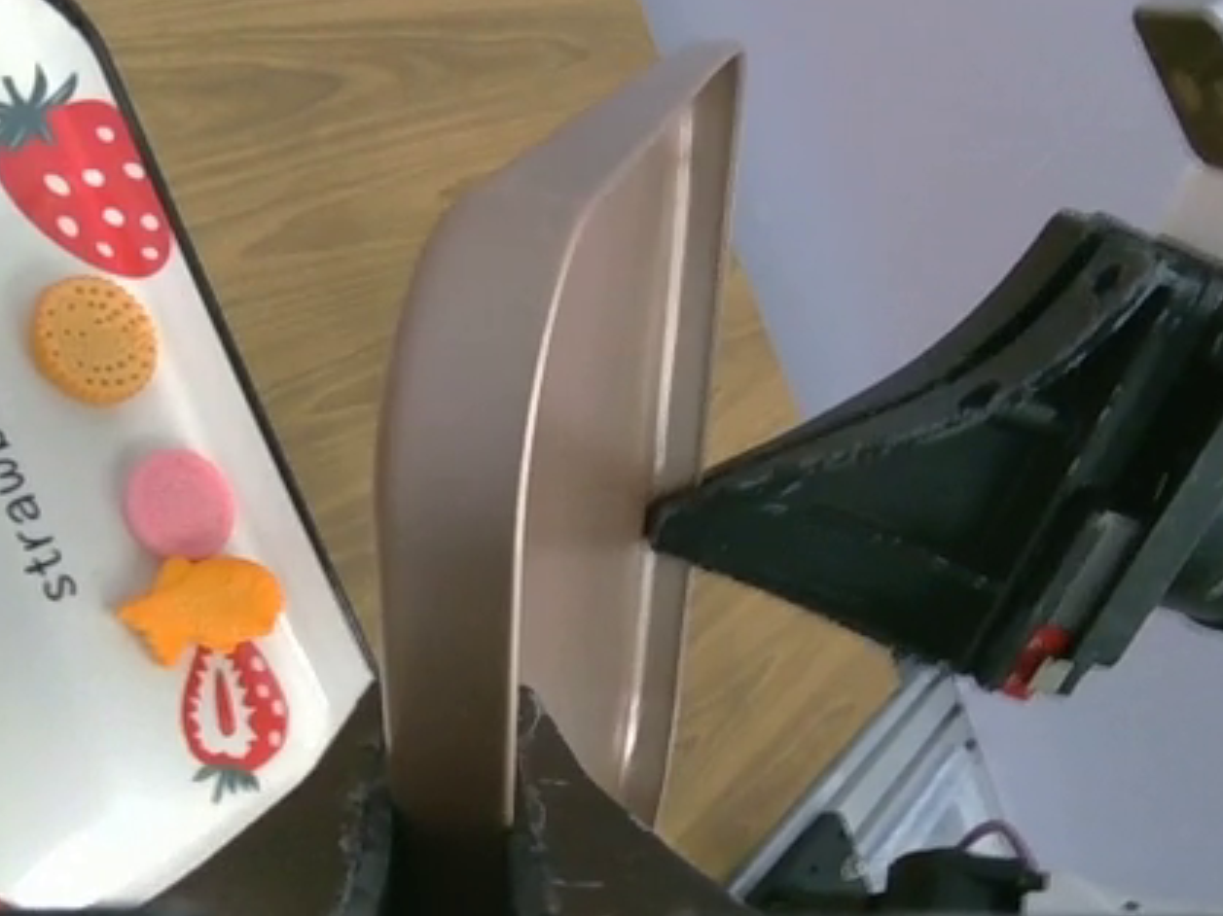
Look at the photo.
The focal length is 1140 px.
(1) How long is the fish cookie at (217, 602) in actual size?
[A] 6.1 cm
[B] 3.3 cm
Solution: [A] 6.1 cm
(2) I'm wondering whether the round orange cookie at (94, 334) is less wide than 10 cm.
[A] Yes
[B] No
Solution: [A] Yes
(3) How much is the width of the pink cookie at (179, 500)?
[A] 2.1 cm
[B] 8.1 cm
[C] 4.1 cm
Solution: [C] 4.1 cm
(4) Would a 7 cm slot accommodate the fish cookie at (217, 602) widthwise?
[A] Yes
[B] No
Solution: [A] Yes
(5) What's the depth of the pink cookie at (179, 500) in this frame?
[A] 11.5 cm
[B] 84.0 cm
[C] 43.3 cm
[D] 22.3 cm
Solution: [C] 43.3 cm
